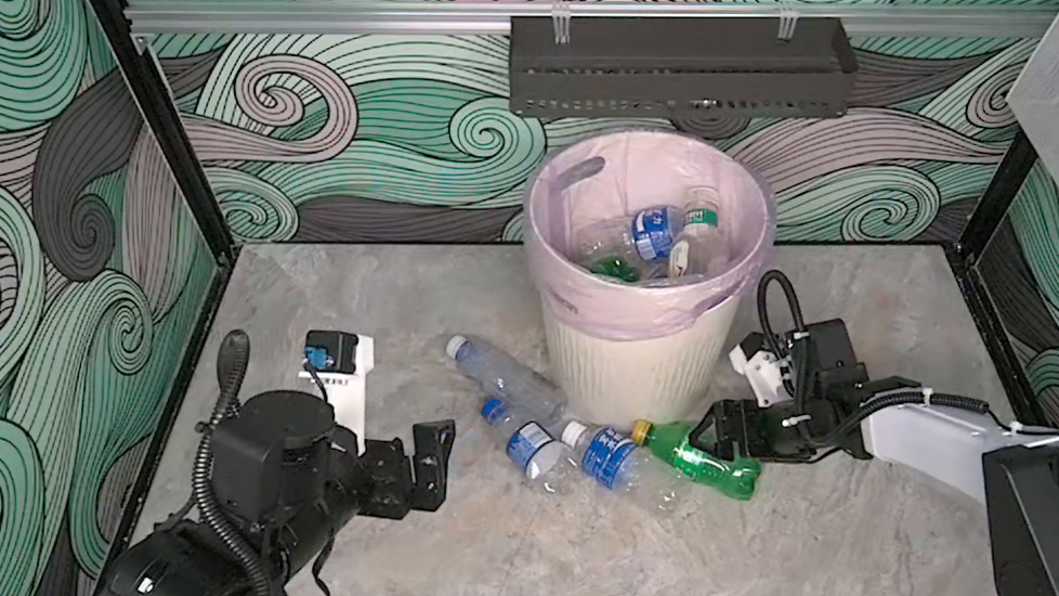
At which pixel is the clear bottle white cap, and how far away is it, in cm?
(500, 375), 102.5 cm
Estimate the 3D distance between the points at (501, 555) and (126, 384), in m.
0.54
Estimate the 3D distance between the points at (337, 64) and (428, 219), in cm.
27.8
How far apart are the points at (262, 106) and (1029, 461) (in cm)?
99.7
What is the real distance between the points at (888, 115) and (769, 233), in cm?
39.6
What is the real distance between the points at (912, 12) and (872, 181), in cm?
28.0
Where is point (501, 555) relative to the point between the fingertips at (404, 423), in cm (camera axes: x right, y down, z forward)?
6.9, 18.5, 21.9
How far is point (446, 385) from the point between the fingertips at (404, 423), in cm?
37.2
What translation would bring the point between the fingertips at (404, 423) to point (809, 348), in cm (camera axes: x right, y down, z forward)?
38.8, -6.1, 9.6
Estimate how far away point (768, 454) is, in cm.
86.3
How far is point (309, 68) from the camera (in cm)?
104.5
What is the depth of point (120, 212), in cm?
100.2
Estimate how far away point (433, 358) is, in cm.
109.9
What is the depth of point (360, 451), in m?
0.59
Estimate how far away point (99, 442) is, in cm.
95.8
